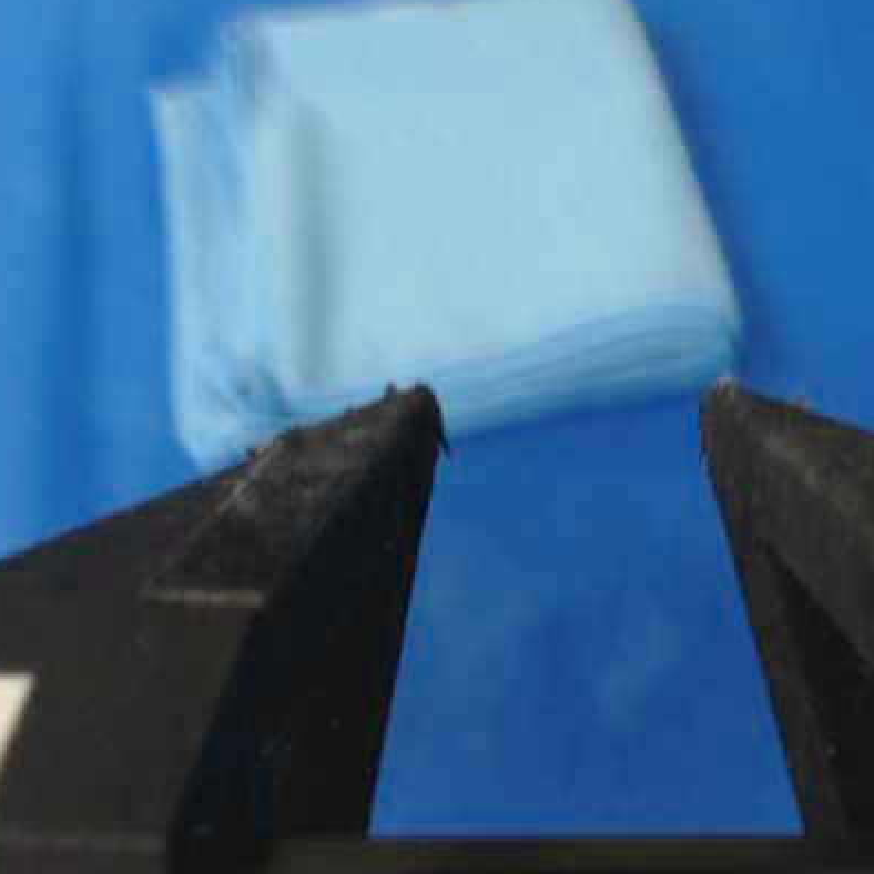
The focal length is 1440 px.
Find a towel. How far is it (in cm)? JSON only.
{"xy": [440, 207], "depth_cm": 40.4}
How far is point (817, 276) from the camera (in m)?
0.39
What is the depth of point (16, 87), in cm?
45.6
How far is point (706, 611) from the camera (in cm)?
33.1
